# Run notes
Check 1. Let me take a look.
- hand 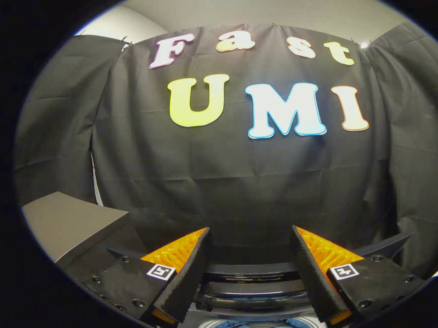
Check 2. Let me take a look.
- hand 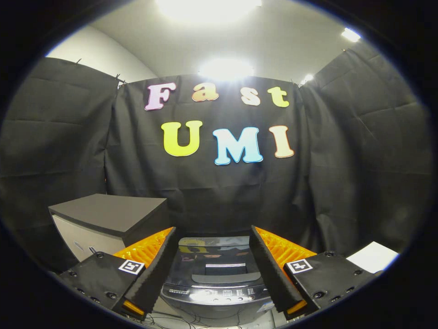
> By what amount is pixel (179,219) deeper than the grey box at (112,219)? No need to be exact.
Approximately 761 mm.
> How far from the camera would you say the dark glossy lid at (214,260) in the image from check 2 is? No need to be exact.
Approximately 422 mm.
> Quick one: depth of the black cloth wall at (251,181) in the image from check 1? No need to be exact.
Approximately 694 mm.
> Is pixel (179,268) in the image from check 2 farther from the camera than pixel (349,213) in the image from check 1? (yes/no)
No.
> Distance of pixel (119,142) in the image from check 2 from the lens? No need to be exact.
Approximately 955 mm.
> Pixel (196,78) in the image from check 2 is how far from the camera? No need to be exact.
Approximately 1161 mm.
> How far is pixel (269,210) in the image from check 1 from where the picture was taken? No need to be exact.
Approximately 679 mm.
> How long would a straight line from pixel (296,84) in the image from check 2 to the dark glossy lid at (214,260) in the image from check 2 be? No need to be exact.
Approximately 1767 mm.
